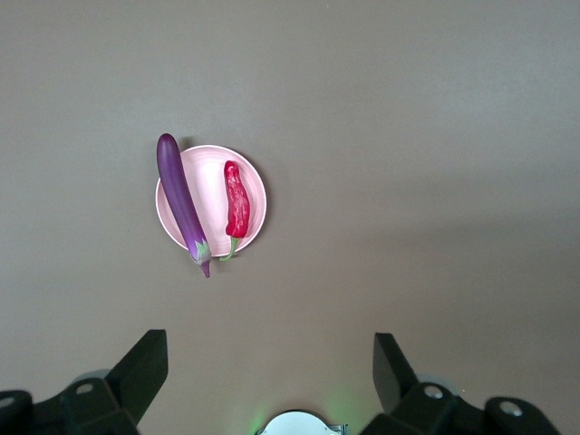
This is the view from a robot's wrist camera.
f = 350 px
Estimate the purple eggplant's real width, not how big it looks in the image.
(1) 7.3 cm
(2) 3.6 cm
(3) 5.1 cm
(2) 3.6 cm
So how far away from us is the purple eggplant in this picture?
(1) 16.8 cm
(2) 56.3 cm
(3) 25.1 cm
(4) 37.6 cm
(2) 56.3 cm
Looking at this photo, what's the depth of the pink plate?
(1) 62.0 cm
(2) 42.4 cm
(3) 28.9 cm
(1) 62.0 cm
